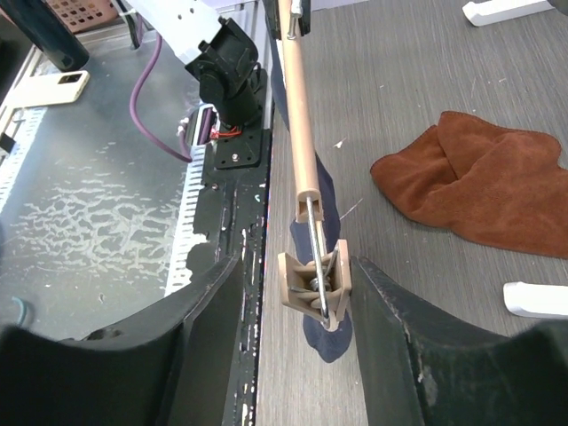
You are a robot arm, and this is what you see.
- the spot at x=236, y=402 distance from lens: 41 cm
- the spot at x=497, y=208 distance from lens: 40 cm
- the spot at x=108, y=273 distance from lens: 53 cm
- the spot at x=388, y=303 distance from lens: 9 cm
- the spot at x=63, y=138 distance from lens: 71 cm
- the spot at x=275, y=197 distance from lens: 53 cm
